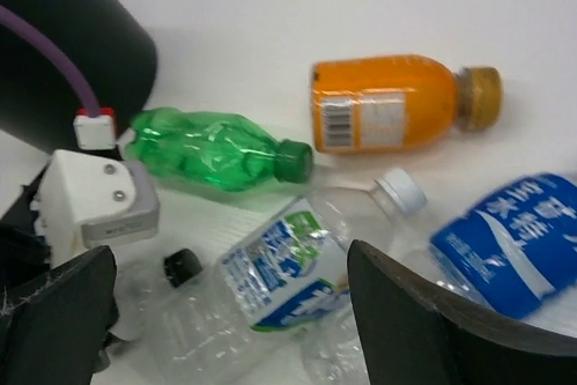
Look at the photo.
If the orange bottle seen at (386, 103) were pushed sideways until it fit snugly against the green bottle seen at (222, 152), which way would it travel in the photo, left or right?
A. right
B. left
B. left

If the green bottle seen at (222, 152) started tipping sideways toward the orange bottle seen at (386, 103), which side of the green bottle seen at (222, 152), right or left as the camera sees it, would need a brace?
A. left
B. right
B. right

